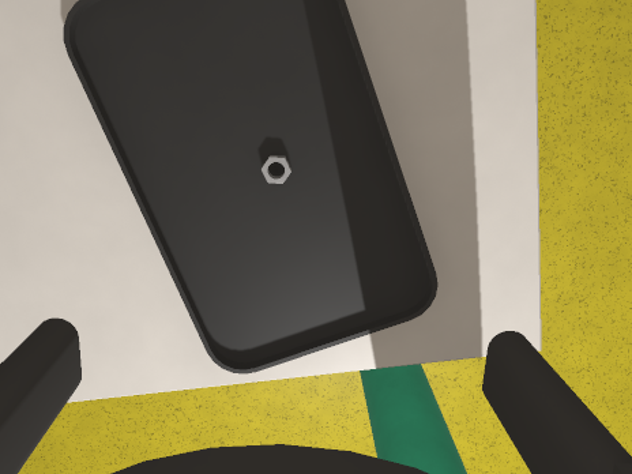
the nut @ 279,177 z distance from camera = 372 millimeters.
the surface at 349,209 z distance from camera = 389 millimeters.
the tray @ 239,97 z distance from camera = 361 millimeters.
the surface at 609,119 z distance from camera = 1135 millimeters.
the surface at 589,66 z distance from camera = 1098 millimeters.
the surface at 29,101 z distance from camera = 359 millimeters.
